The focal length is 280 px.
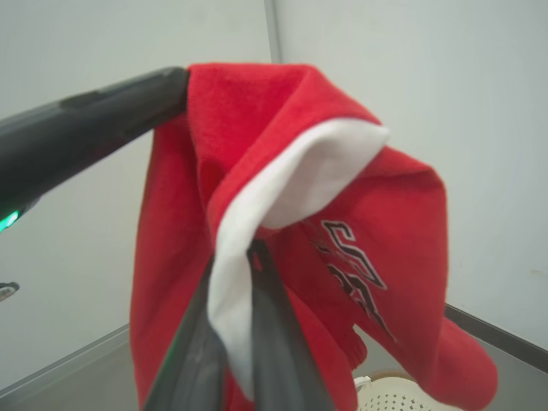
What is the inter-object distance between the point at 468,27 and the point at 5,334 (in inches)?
40.93

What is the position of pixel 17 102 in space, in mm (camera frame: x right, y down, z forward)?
(-472, -193, 480)

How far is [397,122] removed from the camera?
2.063ft

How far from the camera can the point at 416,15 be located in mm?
531

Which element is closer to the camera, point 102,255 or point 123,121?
point 123,121

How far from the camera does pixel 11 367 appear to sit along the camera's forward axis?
0.519 meters

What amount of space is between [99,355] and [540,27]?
1037 millimetres

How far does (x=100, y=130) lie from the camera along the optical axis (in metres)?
0.073

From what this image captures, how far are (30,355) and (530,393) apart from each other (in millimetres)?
1033

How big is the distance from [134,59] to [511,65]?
68.1 centimetres

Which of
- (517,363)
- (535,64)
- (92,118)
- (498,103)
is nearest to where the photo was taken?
(92,118)

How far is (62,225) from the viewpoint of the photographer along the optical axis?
21.63 inches

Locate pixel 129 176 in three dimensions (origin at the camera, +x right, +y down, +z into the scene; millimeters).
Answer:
(-329, -67, 621)

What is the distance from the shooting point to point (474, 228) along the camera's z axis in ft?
1.870

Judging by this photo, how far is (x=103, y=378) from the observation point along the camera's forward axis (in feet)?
1.864

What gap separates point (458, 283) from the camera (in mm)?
628

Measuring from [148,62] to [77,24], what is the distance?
0.141 metres

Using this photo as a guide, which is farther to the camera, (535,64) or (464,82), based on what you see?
(464,82)

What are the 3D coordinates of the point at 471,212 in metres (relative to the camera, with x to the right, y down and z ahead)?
(0.385, 0.014, 0.565)

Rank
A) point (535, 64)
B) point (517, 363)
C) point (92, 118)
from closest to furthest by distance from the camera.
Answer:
point (92, 118), point (535, 64), point (517, 363)

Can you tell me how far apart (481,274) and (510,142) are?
10.56 inches

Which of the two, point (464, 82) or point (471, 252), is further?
point (471, 252)

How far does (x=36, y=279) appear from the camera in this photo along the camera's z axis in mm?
532
